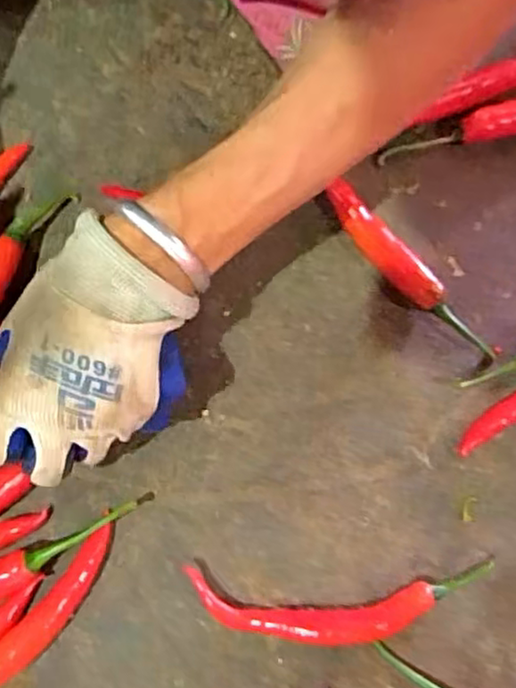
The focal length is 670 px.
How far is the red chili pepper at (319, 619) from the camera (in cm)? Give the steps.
Edge pixels: (184, 570), (491, 566)
Physical size ≈ 16.5 cm
Apparent size = sqrt((491 - 184)^2 + (570 - 566)^2) = 307 px
Distance from the camera = focal length * physical size / apparent size = 670 * 16.5 / 307 = 36.0 cm
